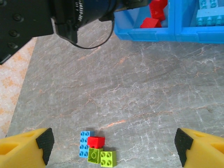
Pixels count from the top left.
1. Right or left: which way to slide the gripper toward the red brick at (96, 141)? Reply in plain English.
Looks like left.
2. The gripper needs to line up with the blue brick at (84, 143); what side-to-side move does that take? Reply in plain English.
0.074 m left to line up with the blue brick at (84, 143).
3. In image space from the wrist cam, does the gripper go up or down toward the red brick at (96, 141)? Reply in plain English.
Down, in its own frame.
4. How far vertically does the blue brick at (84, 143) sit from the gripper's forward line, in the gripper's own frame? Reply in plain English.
Offset is 0.223 m down.
